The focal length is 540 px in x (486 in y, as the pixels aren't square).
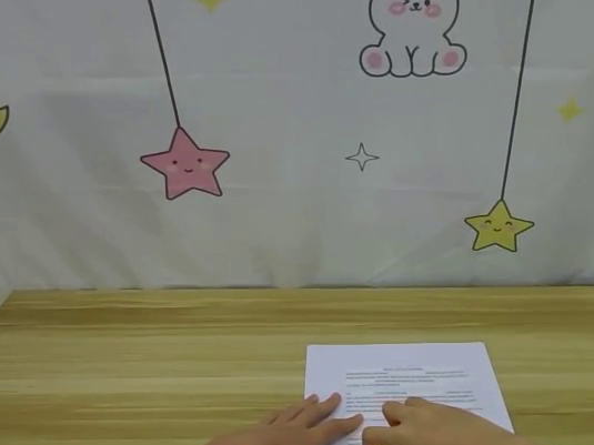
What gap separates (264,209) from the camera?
724 mm

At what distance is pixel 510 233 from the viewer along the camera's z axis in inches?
27.92

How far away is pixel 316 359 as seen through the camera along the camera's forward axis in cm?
63.6

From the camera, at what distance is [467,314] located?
688mm

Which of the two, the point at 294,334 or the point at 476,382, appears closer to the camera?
the point at 476,382

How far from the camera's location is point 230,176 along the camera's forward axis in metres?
0.703

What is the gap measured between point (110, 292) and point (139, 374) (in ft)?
0.622

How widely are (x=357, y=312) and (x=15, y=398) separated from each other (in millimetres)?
409

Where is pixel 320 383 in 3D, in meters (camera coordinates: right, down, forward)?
(0.027, 0.202, 0.601)

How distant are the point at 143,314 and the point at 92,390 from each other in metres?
0.141

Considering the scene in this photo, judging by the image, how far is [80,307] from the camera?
0.758 meters

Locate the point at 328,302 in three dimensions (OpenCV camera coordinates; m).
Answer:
(0.043, 0.121, 0.731)

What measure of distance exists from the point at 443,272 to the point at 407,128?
0.788ft

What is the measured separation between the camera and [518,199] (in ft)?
2.249

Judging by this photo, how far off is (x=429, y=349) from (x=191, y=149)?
15.58 inches

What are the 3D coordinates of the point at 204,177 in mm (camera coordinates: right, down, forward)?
(-114, -61, 703)

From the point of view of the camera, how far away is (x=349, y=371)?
614 mm

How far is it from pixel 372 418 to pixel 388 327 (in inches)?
6.04

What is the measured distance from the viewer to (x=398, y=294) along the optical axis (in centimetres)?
74.2

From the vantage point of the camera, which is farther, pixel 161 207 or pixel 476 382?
pixel 161 207
